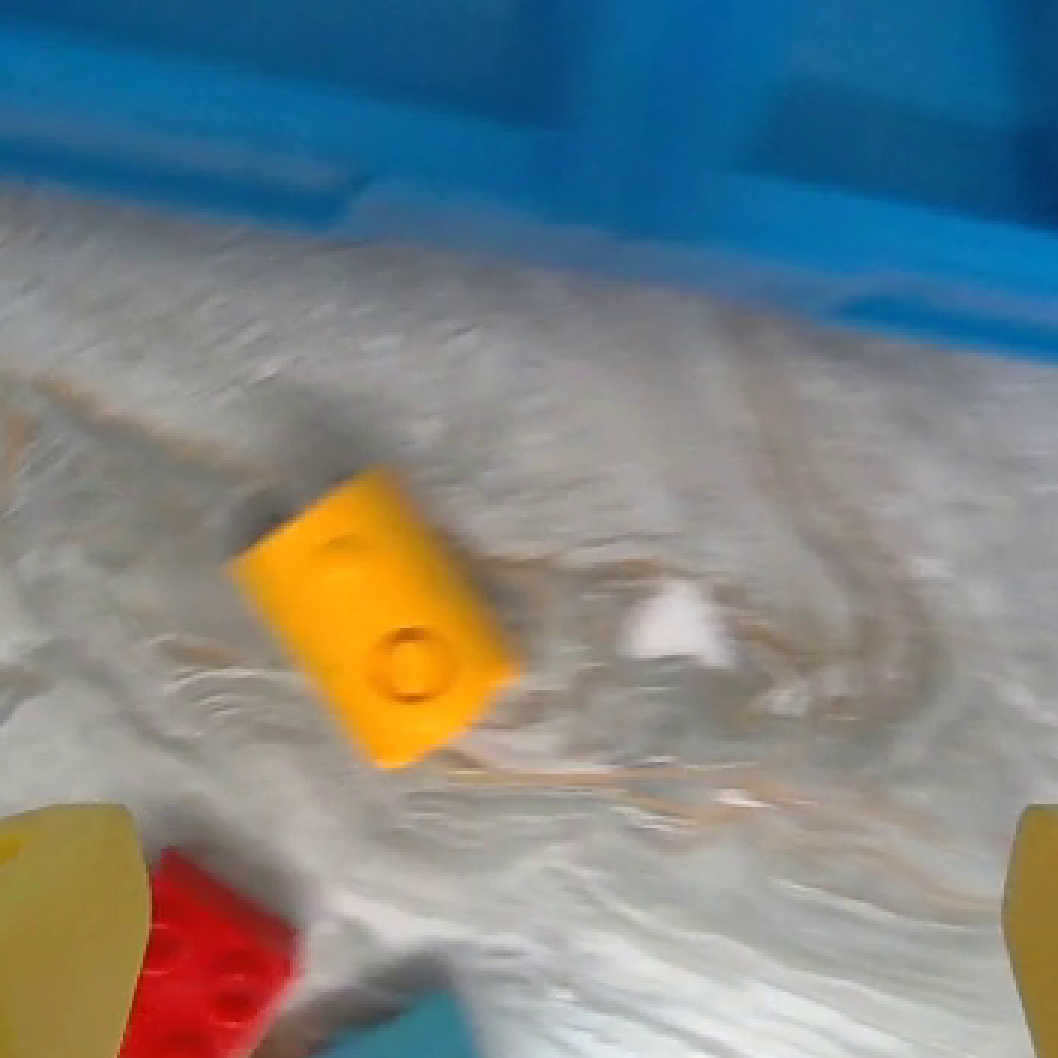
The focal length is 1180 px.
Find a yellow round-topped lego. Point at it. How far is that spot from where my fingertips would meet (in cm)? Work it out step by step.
Where the fingertips would meet: at (574, 870), depth ≈ 9.3 cm
Yellow round-topped lego: at (354, 584), depth ≈ 19.8 cm
Ahead = object depth - fingertip depth = 19.8 - 9.3 = 10.5 cm
Right of the fingertips ≈ -3.6 cm
Down from the fingertips ≈ -0.9 cm
Total distance = √(ahead² + right² + down²) = √(10.5² + (-3.6)² + (-0.9)²) = 11.1 cm
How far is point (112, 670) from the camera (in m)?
0.218
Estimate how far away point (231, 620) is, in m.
0.222
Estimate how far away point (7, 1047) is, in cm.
7.3
